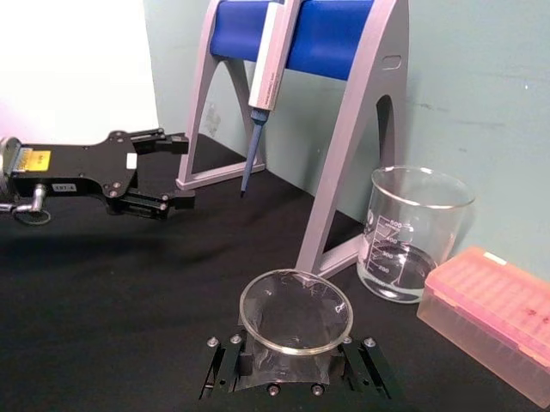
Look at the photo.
From where the picture was taken, the surface at column 170, row 356 is about 27.7 cm away.
Taking depth into account, the surface at column 379, row 269 and the surface at column 322, row 275 are 6.0 cm apart.
Looking at the surface at column 322, row 275 and the surface at column 412, row 350, the one further back is the surface at column 322, row 275.
The surface at column 170, row 356 and the surface at column 31, row 55 are 86.8 cm apart.
The direct distance between the surface at column 67, row 39 and the surface at column 412, row 350 works out to 98.4 cm.
The surface at column 475, row 150 is at a depth of 33.5 cm.
Measured from the camera, the closer of the surface at column 67, row 39 and the surface at column 379, row 269 is the surface at column 379, row 269.
The surface at column 31, row 55 has a depth from the camera of 80.1 cm.
